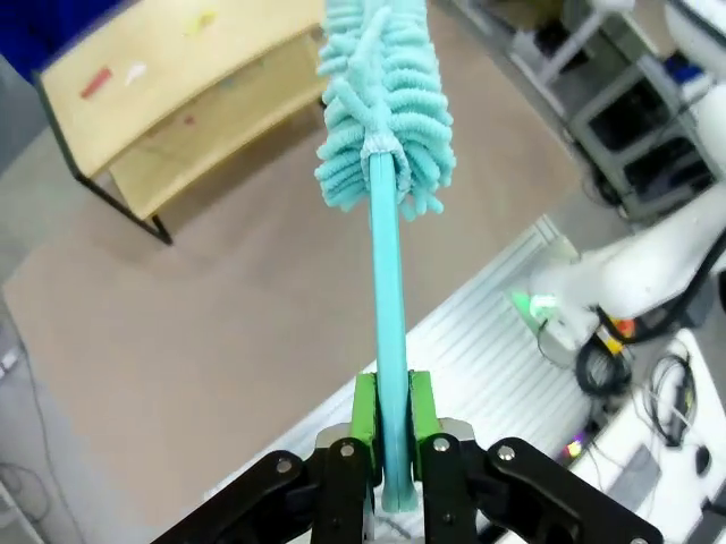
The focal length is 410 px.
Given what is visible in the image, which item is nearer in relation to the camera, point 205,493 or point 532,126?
point 205,493

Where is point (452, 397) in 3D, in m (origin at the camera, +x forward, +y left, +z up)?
(0.880, -0.184, -0.263)

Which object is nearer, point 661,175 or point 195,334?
point 195,334

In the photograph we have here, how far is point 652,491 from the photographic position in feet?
2.599

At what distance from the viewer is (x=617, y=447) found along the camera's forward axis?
80.3cm

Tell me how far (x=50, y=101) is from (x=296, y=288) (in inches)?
19.94

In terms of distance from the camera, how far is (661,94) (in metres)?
1.248

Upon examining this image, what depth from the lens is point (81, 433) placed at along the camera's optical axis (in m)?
0.622

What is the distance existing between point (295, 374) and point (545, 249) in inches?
26.44

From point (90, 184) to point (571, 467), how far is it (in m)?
1.028

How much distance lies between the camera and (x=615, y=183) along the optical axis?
1.830 m

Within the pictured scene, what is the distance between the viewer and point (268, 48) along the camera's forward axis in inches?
16.36

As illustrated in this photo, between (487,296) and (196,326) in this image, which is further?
(487,296)

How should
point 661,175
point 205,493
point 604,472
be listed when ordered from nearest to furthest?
point 205,493 < point 604,472 < point 661,175

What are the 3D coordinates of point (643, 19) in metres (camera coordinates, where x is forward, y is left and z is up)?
(1.167, -1.121, 1.059)

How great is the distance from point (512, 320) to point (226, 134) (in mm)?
729

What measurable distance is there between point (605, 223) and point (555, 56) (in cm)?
97.3

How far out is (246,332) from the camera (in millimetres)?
702

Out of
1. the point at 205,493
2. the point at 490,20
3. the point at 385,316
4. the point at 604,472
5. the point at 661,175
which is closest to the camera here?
the point at 385,316

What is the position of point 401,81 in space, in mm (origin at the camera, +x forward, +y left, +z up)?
(159, -13, 83)

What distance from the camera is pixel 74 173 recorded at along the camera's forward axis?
14.36 inches

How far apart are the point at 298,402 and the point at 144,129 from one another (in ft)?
1.672

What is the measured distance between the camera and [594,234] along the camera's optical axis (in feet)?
6.141
